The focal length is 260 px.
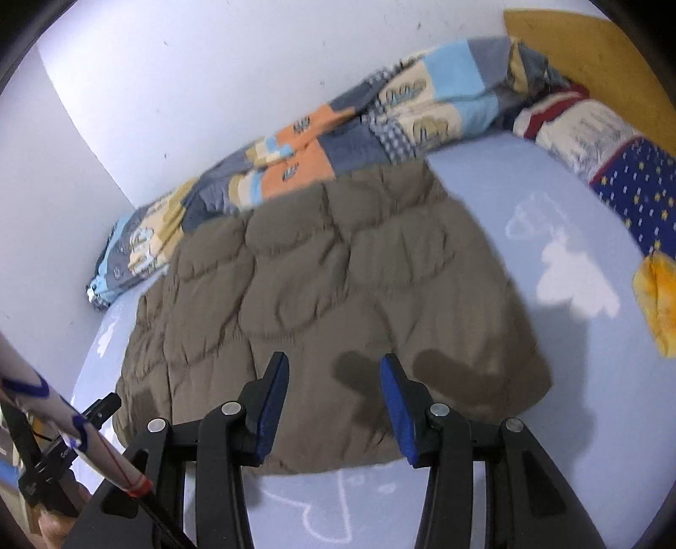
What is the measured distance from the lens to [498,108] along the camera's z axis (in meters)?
0.389

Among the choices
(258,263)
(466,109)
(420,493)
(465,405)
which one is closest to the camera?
(465,405)

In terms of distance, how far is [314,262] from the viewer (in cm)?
21.6

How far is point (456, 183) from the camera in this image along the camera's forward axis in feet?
1.318

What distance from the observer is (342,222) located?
0.245 m

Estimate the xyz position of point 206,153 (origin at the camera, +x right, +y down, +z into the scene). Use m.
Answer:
(-0.542, -0.585, 0.891)

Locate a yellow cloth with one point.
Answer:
[659, 304]

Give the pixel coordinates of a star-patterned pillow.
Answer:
[634, 178]

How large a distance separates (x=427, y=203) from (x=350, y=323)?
16.2 centimetres

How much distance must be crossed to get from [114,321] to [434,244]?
946 mm

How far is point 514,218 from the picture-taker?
0.303m

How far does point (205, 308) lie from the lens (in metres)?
0.218

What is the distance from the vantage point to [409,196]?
0.254 m

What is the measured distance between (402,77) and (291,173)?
0.374m

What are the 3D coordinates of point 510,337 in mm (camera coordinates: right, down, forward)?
(114, 30, 138)

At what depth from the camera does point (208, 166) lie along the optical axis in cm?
93.7

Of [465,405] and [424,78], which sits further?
[424,78]

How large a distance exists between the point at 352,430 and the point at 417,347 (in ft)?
0.214

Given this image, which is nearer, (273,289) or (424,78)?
(273,289)
